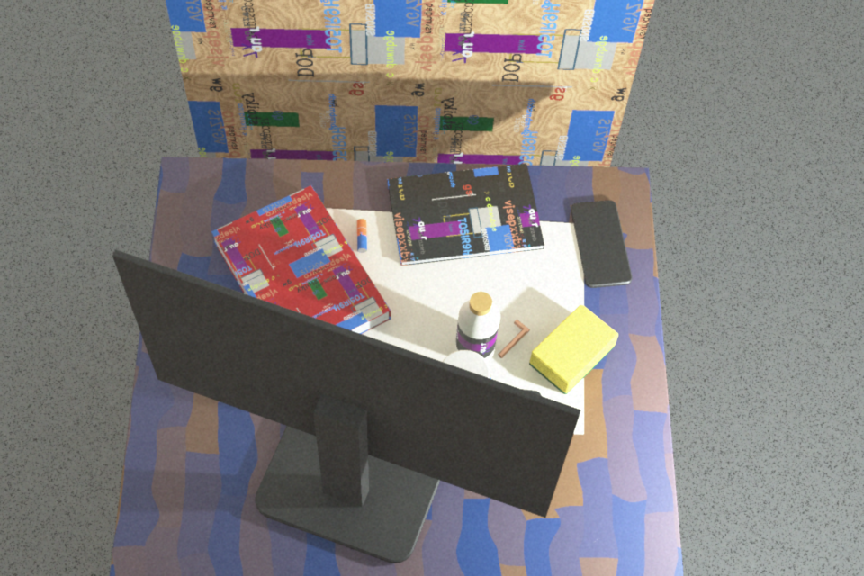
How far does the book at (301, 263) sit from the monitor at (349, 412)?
43 centimetres.
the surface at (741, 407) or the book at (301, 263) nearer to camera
The book at (301, 263).
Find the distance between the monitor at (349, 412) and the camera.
150 centimetres.
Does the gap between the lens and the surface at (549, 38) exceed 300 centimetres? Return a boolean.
False
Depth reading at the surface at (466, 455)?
152 centimetres.
